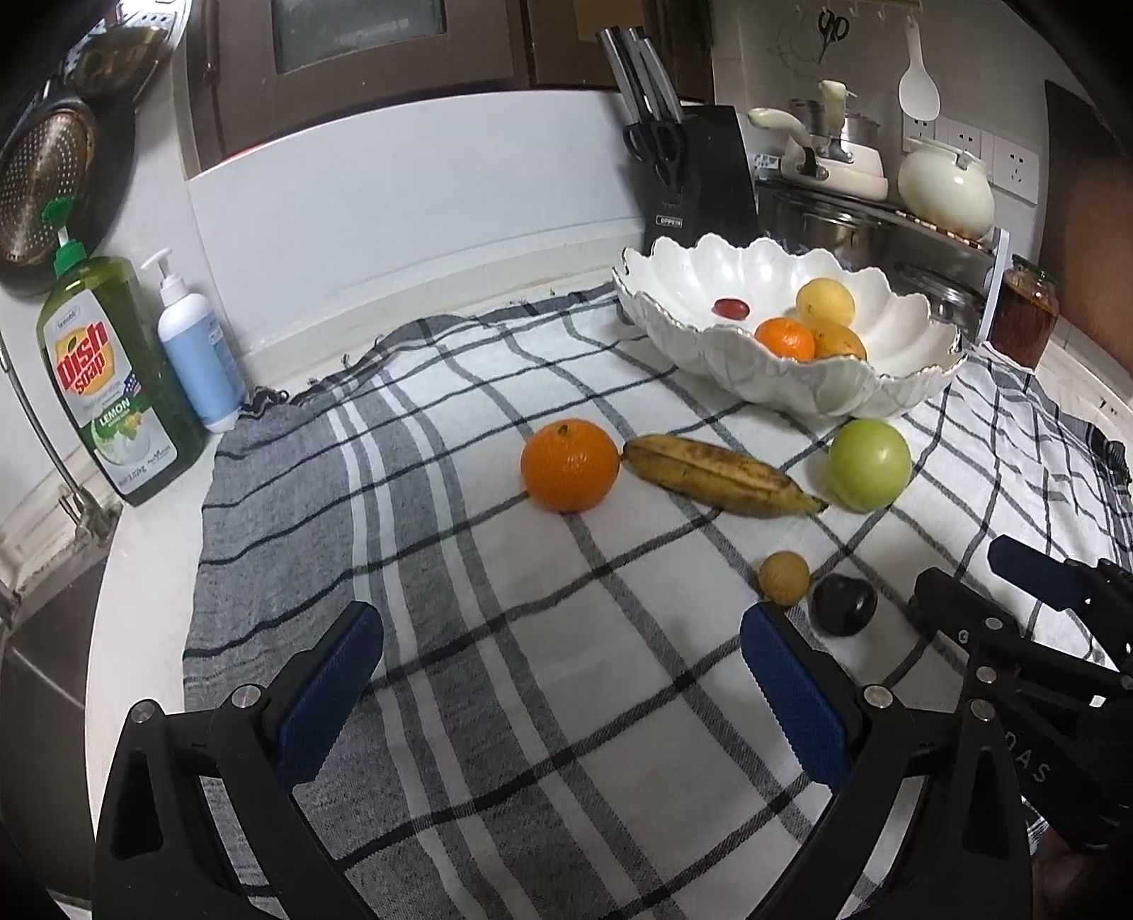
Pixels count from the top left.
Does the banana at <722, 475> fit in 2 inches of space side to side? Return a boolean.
true

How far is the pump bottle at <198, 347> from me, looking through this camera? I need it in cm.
The pump bottle at <198, 347> sits about 26.9 centimeters away.

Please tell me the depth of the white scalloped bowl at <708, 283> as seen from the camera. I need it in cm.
It's 37.8 centimeters away.

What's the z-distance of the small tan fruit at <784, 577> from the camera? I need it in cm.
I'd estimate 15.8 centimeters.

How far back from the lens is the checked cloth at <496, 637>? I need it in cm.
Depth: 17.0 centimeters.

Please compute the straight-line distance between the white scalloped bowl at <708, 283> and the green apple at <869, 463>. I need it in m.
About 0.276 meters, straight-line.

